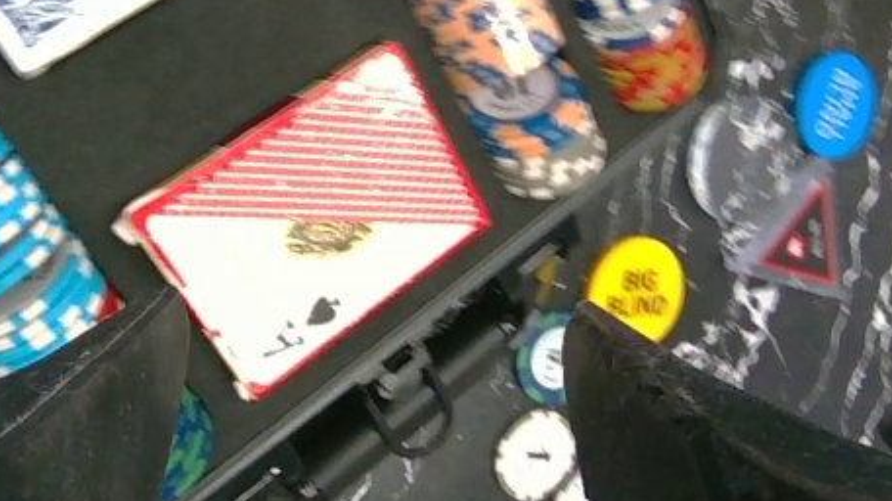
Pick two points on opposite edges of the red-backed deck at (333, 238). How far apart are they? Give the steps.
Physical span ≈ 6.6 cm
Endpoints: (251, 130), (385, 306)
Apparent span = √((385 - 251)² + (306 - 130)²) = 221 px
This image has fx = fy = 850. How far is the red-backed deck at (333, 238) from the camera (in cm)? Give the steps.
Depth = focal length × physical span / apparent span = 850 × 6.6 / 221 = 25.4 cm
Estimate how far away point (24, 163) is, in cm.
21.5
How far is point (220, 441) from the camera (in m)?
0.248
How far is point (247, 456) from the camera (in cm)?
25.1
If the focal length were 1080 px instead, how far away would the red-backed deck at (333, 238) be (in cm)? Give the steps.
Depth = focal length × physical span / apparent span = 1080 × 6.6 / 221 = 32.3 cm
